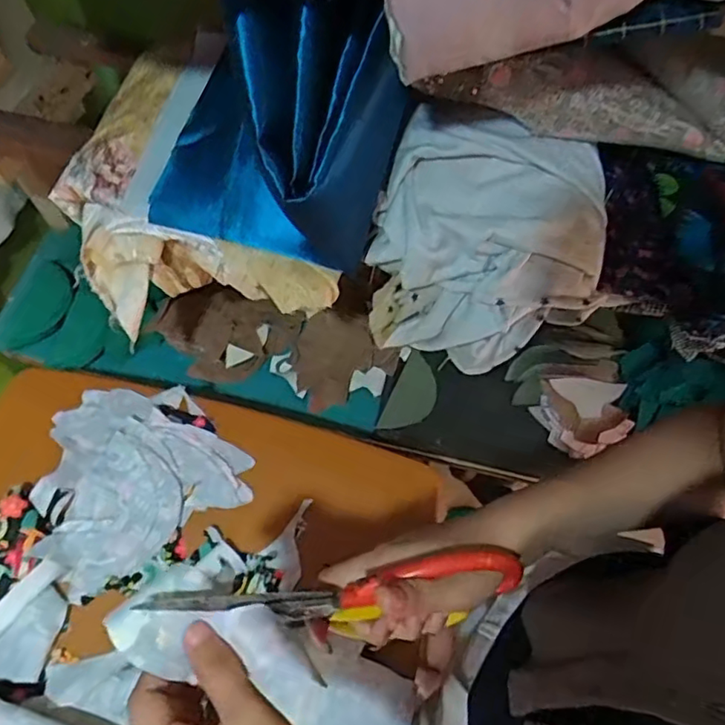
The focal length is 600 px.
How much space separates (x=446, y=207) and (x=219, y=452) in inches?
12.93

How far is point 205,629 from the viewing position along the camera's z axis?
30.4 centimetres

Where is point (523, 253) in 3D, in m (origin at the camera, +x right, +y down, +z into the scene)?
(0.119, -0.081, 0.440)

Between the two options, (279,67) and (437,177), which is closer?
(279,67)

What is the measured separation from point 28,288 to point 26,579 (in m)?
0.427

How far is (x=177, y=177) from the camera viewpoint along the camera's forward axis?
488mm

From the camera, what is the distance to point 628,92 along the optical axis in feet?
1.375

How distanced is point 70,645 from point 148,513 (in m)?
0.122

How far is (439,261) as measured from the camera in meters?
0.466

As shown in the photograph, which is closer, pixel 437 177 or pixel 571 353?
pixel 437 177

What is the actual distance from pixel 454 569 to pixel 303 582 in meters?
0.276

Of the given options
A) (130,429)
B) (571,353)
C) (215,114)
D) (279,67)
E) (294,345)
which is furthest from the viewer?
(294,345)

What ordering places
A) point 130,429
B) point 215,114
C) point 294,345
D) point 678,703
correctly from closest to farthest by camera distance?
point 678,703, point 215,114, point 130,429, point 294,345

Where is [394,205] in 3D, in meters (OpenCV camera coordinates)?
(0.026, -0.127, 0.481)

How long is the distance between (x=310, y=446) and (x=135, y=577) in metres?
0.199

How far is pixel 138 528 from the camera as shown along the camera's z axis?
0.559 meters

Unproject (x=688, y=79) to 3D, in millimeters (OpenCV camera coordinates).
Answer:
(227, -197, 412)

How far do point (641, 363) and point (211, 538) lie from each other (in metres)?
0.529

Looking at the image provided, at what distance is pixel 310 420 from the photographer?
28.39 inches

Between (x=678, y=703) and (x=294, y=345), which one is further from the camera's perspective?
(x=294, y=345)

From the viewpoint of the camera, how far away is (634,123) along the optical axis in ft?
1.421

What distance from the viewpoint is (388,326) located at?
1.759 feet

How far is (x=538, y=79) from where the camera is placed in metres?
0.417
